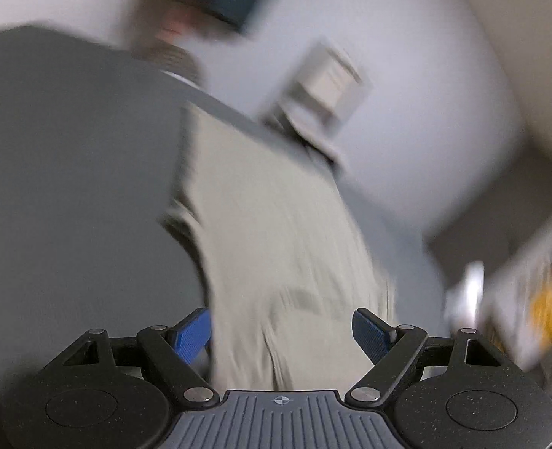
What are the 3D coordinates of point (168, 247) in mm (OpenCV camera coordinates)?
(-94, 19, 238)

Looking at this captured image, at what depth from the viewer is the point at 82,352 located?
7.1 cm

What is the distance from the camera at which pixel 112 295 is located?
0.558 ft

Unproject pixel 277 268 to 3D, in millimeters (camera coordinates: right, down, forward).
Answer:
(2, 48, 312)

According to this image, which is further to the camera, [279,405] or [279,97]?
[279,97]

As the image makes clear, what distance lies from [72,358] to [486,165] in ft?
10.262

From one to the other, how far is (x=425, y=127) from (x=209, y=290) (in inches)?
88.55

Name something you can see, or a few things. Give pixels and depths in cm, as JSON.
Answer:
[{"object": "pale chair", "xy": [320, 90], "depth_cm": 160.8}]

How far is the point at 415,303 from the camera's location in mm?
527

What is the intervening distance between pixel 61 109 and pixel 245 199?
27.2 centimetres

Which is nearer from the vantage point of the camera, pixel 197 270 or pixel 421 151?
pixel 197 270

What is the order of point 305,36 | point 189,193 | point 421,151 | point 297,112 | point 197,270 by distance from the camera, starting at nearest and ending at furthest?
point 197,270, point 189,193, point 305,36, point 297,112, point 421,151

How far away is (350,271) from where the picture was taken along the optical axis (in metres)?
0.421

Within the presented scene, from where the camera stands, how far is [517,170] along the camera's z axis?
1.984 metres

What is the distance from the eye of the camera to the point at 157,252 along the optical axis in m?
0.225

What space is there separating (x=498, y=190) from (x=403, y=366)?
2.956 meters

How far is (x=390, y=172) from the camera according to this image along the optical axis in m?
2.155

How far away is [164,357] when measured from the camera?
0.075 m
